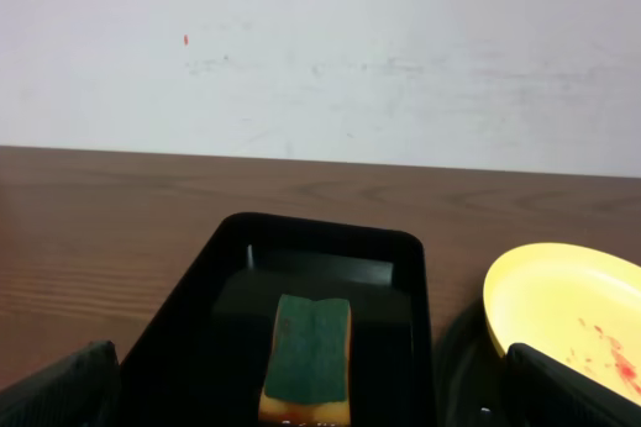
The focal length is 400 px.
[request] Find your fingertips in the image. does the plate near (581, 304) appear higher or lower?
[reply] Higher.
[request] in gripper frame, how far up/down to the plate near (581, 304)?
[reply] Down 13.2 cm.
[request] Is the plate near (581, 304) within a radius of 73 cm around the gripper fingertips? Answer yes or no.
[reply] Yes.
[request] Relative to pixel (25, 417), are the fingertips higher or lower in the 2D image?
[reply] Higher.
